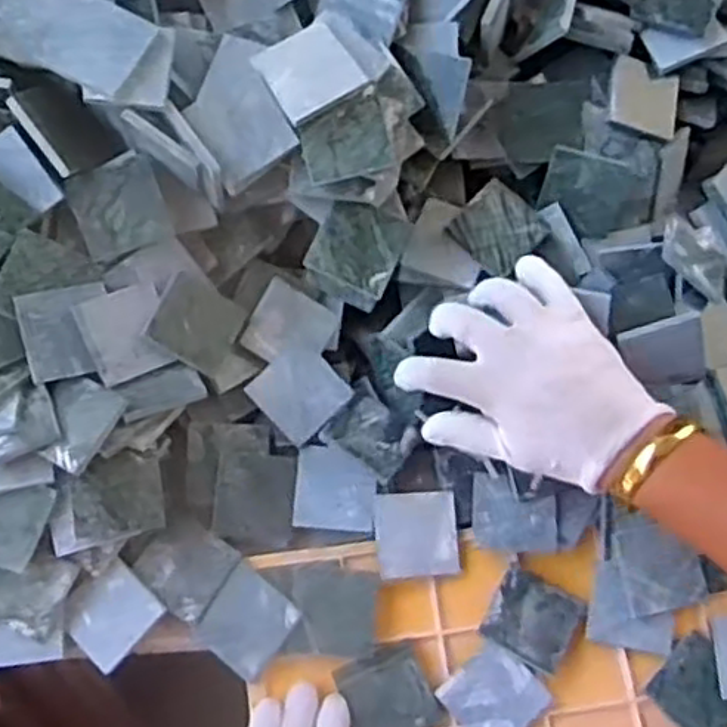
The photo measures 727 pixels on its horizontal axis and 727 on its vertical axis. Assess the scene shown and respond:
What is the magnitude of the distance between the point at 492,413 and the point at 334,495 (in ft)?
0.358

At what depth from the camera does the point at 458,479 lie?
0.551 metres

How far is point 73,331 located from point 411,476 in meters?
0.221

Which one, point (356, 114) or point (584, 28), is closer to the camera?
point (356, 114)

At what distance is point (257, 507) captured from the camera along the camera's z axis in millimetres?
542

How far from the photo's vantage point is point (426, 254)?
0.584 meters

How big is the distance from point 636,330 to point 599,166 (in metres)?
0.106

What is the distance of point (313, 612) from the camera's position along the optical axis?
1.695 feet

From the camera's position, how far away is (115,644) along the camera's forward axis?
520 mm

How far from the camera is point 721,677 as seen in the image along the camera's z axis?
50.6 cm

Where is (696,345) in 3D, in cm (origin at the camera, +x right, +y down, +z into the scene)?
(19.9, -1.1, 53.5)

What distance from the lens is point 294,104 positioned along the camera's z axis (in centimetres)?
50.2

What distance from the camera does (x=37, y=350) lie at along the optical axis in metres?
0.517

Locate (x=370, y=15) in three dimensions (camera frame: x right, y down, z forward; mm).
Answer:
(4, -205, 537)

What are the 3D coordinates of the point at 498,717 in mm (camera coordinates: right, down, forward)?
(76, 198, 499)

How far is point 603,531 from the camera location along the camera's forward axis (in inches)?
20.82

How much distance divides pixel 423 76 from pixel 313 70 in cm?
8.2

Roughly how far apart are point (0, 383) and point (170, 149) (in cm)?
16.3

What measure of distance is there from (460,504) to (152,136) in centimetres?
27.7

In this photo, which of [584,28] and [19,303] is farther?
[584,28]

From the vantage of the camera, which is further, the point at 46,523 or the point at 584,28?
the point at 584,28
